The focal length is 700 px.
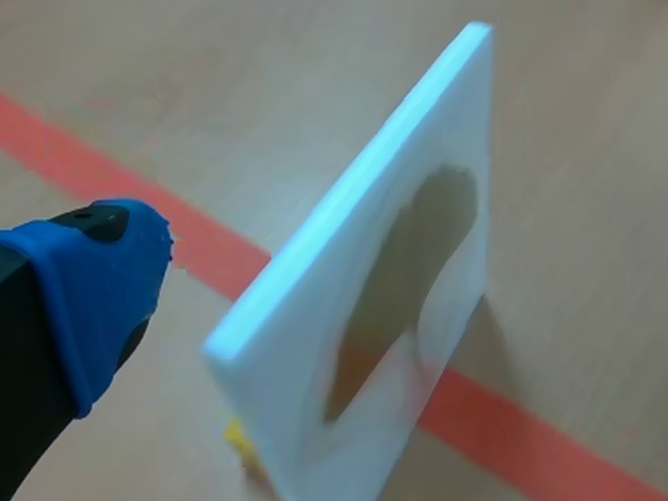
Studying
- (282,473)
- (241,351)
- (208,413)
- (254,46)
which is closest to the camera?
(241,351)

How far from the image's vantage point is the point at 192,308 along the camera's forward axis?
8.64 inches

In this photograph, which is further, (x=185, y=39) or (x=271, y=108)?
(x=185, y=39)

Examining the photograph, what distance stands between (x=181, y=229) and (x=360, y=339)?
12.4 centimetres

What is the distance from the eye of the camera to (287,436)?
0.384ft

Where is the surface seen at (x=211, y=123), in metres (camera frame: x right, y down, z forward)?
(-0.046, -0.048, 0.264)

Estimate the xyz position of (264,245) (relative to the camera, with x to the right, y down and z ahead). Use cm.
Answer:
(-2.2, -0.2, 22.9)

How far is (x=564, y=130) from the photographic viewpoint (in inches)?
9.44

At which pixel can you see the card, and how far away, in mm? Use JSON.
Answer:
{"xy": [365, 308], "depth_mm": 127}

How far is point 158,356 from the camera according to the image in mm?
212

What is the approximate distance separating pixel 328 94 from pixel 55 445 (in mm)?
150

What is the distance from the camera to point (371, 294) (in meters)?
0.127

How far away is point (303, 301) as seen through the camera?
105 millimetres

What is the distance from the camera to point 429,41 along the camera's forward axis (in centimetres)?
27.6

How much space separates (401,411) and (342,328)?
61 millimetres

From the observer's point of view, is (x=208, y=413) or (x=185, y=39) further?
(x=185, y=39)

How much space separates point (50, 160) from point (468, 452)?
0.602 ft

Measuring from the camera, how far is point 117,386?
0.208m
